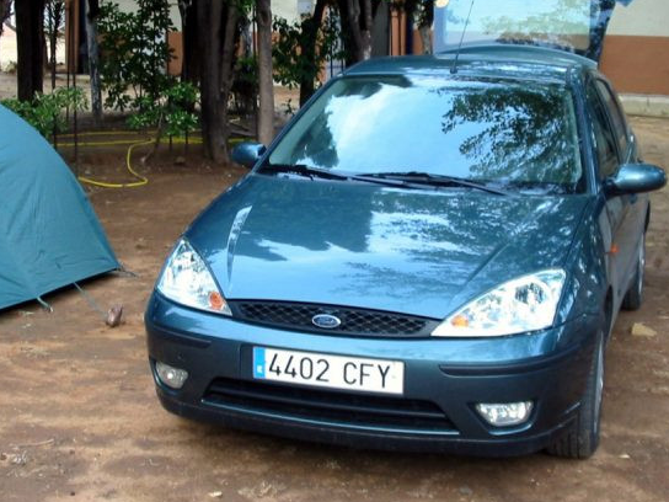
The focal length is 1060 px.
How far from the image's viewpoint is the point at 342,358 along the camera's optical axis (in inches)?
141

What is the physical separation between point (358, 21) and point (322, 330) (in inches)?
350

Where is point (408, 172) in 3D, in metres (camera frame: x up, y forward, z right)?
(0.34, 4.66, 0.33)

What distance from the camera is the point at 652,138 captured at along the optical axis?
14801 mm

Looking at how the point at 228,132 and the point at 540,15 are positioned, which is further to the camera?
the point at 228,132

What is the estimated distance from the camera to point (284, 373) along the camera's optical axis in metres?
3.66

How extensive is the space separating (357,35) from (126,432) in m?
8.36

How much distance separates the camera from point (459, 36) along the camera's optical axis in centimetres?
1022

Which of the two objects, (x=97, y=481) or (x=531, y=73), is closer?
(x=97, y=481)

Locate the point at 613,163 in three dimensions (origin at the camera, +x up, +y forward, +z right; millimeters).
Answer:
(428, 5163, 1357)

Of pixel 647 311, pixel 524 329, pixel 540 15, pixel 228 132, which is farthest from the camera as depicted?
pixel 228 132

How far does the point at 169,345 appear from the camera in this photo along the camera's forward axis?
3895 millimetres

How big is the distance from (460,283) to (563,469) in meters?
0.94

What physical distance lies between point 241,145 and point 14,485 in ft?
6.87

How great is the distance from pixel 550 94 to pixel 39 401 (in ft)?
9.07

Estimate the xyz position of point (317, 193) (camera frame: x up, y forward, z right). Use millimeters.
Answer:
(243, 4498, -71)

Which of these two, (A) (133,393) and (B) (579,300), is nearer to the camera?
(B) (579,300)

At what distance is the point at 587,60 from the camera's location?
20.3 feet

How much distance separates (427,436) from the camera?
3.66 m

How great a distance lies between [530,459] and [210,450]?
4.16 ft

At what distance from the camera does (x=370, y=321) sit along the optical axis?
3645mm

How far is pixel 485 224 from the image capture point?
412 cm

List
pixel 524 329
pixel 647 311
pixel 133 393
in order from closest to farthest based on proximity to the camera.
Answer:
1. pixel 524 329
2. pixel 133 393
3. pixel 647 311
